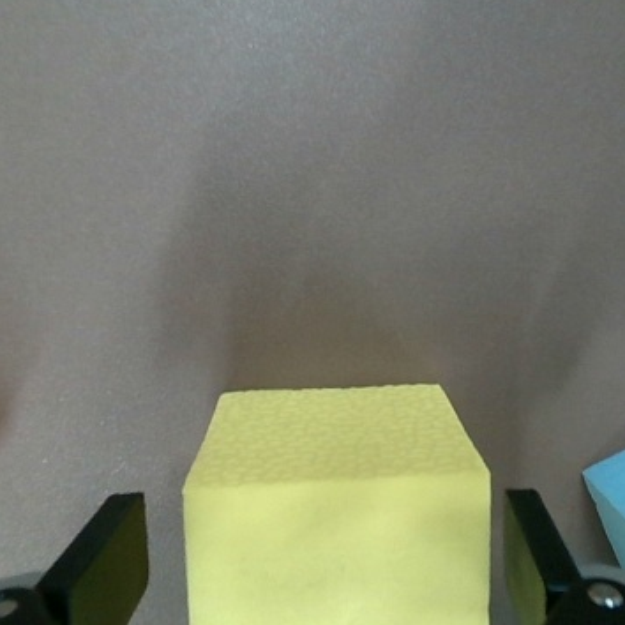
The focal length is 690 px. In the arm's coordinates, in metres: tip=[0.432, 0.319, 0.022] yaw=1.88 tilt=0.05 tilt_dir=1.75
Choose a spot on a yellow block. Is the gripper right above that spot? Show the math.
Yellow block: at (339, 530)
Spot straight below the gripper: (324, 509)
Offset right in the image ≈ 0.003 m
Offset up in the image ≈ 0.014 m (measured in the arm's xy plane; from this camera angle, the point appears below the landing spot)
Image right, in the arm's axes = (cos(yaw), sin(yaw)) = (cos(1.88), sin(1.88)) = (-0.304, 0.953)
Image up, in the arm's axes = (-sin(yaw), cos(yaw)) = (-0.953, -0.304)
Move = offset right × image right + offset up × image up = 0.003 × (-0.304, 0.953) + 0.014 × (-0.953, -0.304) = (-0.014, -0.001) m
New position = tip + move = (0.432, 0.319) + (-0.014, -0.001) = (0.418, 0.318) m
Distance to move = √((-0.014)² + (-0.001)²) = 0.014 m
Lined up (within 0.02 m)? 0.014 < 0.02, so yes
